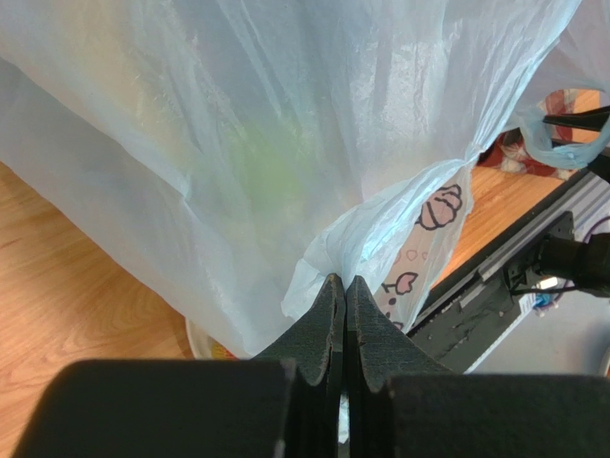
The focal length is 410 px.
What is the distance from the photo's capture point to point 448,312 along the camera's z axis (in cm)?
53.2

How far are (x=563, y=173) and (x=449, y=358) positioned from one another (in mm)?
326

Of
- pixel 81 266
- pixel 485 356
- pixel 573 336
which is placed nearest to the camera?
pixel 81 266

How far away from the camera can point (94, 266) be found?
312mm

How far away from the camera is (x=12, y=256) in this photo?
28.6cm

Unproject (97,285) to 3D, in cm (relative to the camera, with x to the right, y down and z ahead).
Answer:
(-14.9, 4.1, 31.4)

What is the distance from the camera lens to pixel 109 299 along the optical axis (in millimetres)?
320

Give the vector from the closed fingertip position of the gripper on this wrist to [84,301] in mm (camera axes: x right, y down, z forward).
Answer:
(-172, 31, 163)

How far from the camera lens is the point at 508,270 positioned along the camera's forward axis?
23.06 inches

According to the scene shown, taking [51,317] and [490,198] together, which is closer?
[51,317]

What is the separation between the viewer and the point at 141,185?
1.021 ft

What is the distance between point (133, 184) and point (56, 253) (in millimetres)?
68

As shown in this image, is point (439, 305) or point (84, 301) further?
point (439, 305)

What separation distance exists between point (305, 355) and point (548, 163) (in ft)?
1.171

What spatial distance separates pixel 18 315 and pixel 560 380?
1.111 feet

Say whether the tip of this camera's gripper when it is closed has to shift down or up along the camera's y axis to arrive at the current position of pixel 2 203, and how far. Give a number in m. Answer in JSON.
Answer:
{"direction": "up", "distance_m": 0.037}

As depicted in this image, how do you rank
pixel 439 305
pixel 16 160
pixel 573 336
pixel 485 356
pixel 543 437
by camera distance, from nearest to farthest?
pixel 543 437, pixel 16 160, pixel 439 305, pixel 485 356, pixel 573 336

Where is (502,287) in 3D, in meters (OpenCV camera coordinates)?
(0.295, 0.087, 0.587)

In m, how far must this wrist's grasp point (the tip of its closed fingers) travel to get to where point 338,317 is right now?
0.043

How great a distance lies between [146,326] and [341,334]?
10.92 inches

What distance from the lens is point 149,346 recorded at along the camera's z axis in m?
0.340

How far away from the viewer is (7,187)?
27.9 centimetres

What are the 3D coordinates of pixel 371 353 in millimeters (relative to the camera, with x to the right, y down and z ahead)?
(13, 24, 80)

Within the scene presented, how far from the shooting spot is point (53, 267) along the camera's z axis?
0.299 m

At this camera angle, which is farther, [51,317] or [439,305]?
[439,305]

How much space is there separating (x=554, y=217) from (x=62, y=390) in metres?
0.742

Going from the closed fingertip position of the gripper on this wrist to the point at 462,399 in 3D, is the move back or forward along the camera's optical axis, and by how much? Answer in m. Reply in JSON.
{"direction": "back", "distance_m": 0.118}
